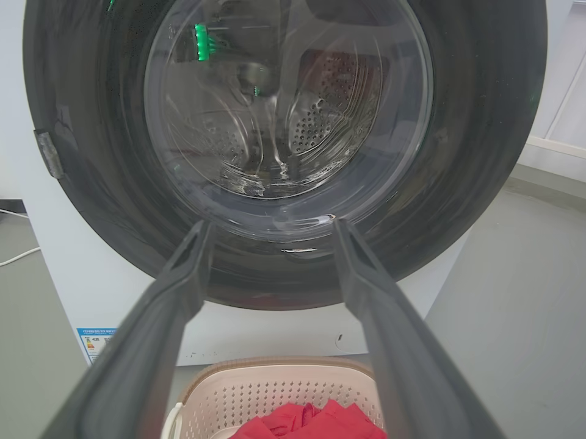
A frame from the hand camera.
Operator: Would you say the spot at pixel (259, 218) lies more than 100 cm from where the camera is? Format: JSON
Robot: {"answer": false}
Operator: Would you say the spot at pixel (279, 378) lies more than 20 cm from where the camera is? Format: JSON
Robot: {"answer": true}
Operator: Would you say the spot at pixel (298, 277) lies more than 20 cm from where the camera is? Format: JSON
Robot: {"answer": true}
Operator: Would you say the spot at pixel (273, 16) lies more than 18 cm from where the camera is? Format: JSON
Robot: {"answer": true}
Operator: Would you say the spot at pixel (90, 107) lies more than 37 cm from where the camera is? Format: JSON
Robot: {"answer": false}
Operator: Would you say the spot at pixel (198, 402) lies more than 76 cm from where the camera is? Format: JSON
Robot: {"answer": false}
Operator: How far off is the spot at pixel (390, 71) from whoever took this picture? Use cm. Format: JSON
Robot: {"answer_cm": 34.1}
